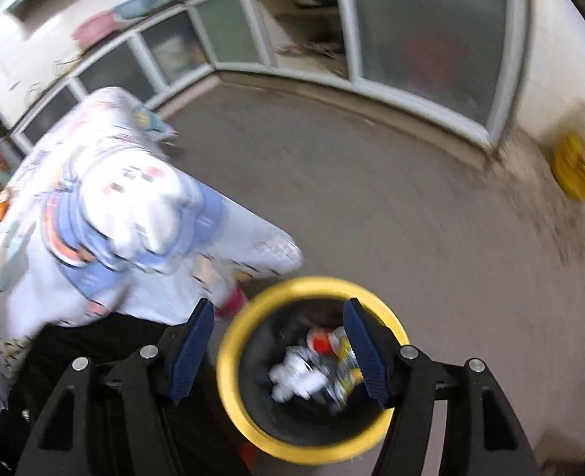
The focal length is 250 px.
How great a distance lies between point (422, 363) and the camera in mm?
68

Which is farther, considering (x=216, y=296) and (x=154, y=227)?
(x=216, y=296)

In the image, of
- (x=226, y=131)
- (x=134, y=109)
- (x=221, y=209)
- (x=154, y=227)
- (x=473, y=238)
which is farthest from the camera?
(x=226, y=131)

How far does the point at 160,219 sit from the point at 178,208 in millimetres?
28

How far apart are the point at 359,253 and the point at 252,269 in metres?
0.340

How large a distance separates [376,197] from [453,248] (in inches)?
11.44

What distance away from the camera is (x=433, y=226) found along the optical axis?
0.667 m

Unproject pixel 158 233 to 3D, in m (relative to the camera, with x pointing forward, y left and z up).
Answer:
(0.250, 0.148, 0.005)

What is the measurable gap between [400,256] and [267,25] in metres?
1.236

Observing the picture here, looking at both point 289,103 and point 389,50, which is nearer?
point 389,50

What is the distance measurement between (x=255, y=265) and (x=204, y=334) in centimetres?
35.6

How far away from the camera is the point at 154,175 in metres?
0.239

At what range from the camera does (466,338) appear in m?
0.492

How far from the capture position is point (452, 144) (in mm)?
749

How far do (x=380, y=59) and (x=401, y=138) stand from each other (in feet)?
1.070

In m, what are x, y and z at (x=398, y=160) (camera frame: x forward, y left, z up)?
(0.819, -0.384, 0.276)

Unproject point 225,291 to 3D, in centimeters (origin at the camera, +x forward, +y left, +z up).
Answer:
(38.3, 10.5, -8.4)

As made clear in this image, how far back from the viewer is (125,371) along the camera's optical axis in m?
0.058

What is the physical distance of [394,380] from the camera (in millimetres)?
67

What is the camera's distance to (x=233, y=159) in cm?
99.5

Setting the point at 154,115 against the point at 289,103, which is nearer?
the point at 154,115

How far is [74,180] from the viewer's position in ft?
0.658

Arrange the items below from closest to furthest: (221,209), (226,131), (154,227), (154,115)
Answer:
(154,227)
(221,209)
(154,115)
(226,131)
